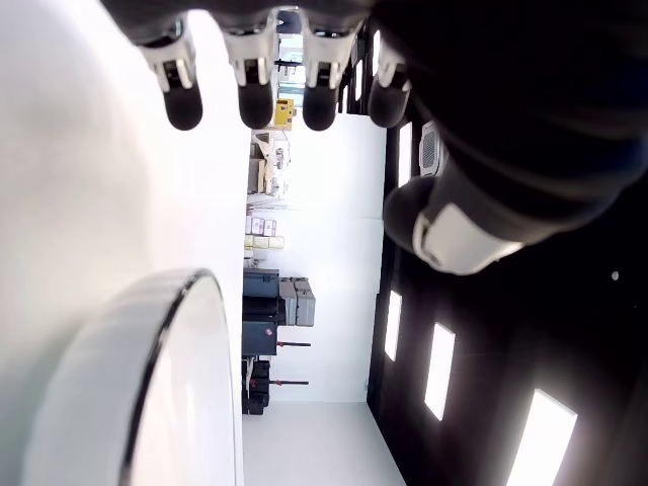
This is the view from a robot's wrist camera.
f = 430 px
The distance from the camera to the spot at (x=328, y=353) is 382.4 centimeters.
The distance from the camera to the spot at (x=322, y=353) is 382.1 centimeters.
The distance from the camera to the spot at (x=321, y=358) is 383.6 centimeters.
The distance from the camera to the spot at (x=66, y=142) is 8.6 centimeters.
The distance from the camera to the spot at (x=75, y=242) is 9.8 centimeters.
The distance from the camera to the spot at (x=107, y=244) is 12.2 centimeters.
